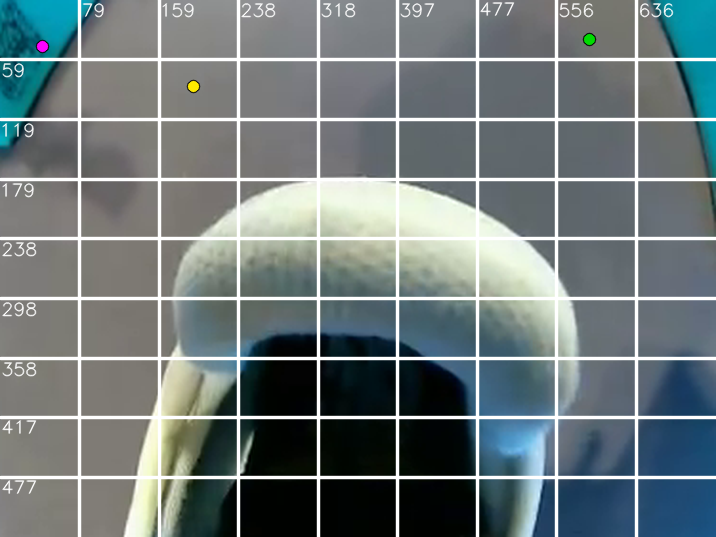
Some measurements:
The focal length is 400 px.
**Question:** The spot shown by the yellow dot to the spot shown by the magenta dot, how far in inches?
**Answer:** 4.3 inches

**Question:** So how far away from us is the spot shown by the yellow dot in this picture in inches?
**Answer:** 6.5 inches

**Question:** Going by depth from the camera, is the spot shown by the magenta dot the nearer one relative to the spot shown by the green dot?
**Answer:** yes

